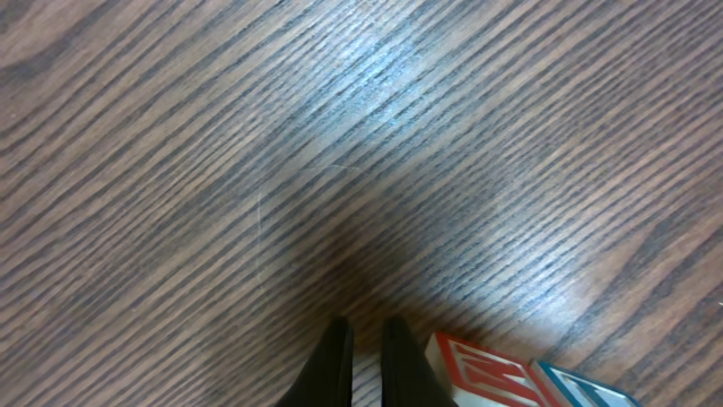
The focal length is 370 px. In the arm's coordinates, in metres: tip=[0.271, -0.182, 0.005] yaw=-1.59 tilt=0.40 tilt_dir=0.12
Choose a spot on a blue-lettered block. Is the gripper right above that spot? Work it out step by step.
Blue-lettered block: pixel (578, 391)
Spot straight below the gripper: (362, 315)
Offset right in the picture ≈ 0.059 m
Offset up in the picture ≈ -0.016 m
Picture right, in the arm's axes = (cos(yaw), sin(yaw)) = (cos(-1.59), sin(-1.59)) = (-0.019, -1.000)
Picture up, in the arm's axes = (-sin(yaw), cos(yaw)) = (1.000, -0.019)
Move = offset right × picture right + offset up × picture up = 0.059 × (-0.019, -1.000) + (-0.016) × (1.000, -0.019) = (-0.017, -0.059) m
New position = tip + move = (0.271, -0.182) + (-0.017, -0.059) = (0.254, -0.241) m
Distance to move = √((-0.017)² + (-0.059)²) = 0.061 m
Lined up (within 0.02 m)? 0.061 ≥ 0.02, so no
